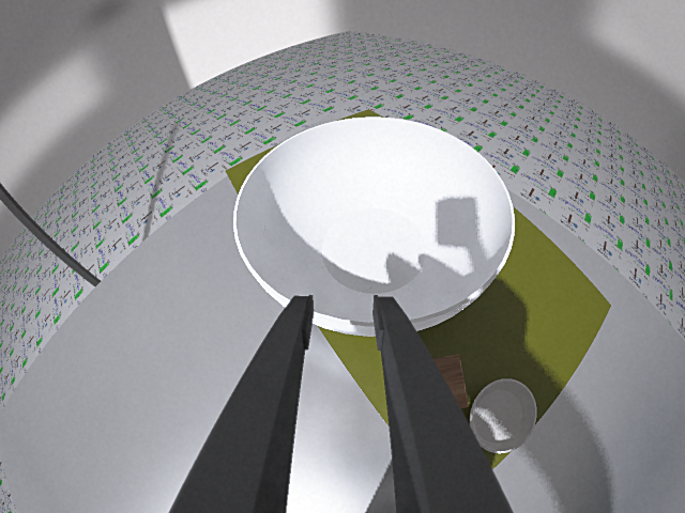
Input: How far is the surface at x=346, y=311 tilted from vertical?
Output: 52°
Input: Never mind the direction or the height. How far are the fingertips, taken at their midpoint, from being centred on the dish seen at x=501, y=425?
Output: 127 mm
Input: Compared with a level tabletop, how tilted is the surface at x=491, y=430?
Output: 0°
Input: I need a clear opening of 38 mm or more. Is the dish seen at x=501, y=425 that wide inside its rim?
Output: Yep
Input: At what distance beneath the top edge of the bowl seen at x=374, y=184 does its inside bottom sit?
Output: 80 mm
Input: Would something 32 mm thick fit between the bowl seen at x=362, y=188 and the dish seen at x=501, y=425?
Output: Yep
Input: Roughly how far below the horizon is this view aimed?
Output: 56°
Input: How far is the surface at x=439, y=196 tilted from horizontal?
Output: 42°
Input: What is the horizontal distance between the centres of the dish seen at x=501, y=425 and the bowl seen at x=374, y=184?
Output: 193 mm
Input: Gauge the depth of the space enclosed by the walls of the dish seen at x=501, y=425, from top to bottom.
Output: 11 mm
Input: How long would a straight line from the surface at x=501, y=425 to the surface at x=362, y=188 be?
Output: 268 mm
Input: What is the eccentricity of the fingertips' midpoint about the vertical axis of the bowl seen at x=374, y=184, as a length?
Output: 115 mm
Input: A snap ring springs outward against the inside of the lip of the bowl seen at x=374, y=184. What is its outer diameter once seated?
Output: 213 mm
